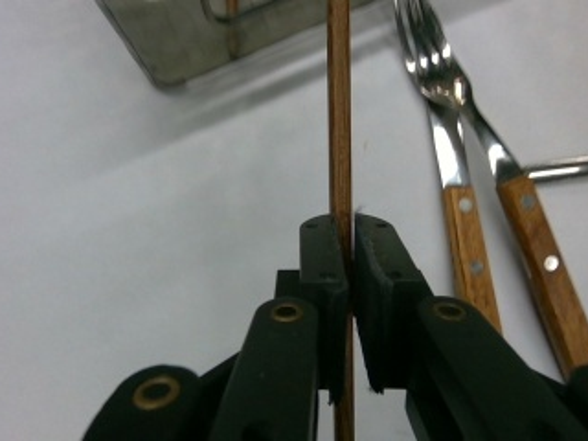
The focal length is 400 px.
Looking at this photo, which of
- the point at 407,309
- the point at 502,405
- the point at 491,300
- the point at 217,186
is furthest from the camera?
the point at 217,186

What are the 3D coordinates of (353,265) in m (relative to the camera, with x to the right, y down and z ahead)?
(0.014, 0.010, 0.092)

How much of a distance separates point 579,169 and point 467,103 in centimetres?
6.2

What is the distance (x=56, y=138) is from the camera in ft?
0.607

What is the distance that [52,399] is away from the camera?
163 millimetres

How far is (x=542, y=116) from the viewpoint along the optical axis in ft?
0.618

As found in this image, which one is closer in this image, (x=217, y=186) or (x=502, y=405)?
(x=502, y=405)

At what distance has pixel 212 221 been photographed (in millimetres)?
178

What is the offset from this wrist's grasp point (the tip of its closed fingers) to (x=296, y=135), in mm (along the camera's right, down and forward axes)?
(-13, -47, 73)

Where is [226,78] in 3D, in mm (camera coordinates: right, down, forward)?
(-32, -68, 191)

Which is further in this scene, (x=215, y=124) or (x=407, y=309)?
(x=215, y=124)

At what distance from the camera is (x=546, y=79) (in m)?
0.192

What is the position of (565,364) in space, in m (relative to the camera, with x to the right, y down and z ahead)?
(0.112, 0.060, 0.159)

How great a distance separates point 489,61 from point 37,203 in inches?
8.75

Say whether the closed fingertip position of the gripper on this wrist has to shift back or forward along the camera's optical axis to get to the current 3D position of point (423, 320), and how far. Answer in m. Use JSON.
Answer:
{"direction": "back", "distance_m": 0.048}

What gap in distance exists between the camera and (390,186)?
0.595ft

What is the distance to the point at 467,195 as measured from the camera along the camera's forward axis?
0.564 feet

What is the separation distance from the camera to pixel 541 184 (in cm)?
18.2

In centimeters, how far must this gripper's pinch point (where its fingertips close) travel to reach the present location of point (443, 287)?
8.2

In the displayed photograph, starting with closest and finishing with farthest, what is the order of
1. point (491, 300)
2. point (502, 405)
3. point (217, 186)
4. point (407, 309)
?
point (502, 405)
point (407, 309)
point (491, 300)
point (217, 186)

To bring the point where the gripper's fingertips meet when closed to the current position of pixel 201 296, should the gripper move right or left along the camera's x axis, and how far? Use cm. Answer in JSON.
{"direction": "left", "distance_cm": 5.4}

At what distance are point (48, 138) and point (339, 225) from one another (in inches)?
6.18

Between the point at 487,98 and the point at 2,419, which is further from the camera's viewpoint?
the point at 487,98

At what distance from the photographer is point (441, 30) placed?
196 mm

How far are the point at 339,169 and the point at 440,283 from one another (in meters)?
0.102

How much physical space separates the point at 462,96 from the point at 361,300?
143mm

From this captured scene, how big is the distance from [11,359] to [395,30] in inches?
8.92
